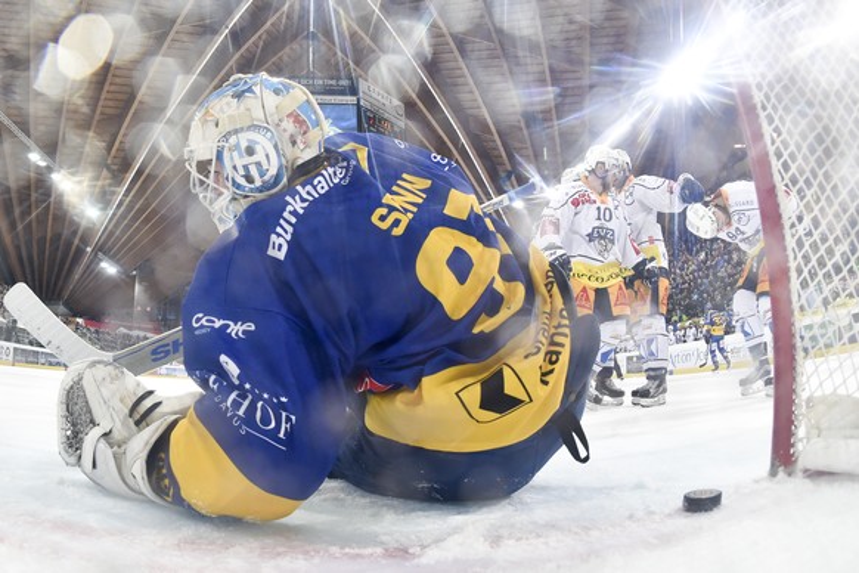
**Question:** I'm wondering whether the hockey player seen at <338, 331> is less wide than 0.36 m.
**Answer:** no

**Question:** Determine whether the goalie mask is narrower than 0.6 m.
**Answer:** yes

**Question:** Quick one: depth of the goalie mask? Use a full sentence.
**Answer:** The z-distance from the camera to the goalie mask is 2.21 m.

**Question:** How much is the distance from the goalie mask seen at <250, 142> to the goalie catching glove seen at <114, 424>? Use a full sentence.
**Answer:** The actual distance between the goalie mask seen at <250, 142> and the goalie catching glove seen at <114, 424> is close to 0.71 m.

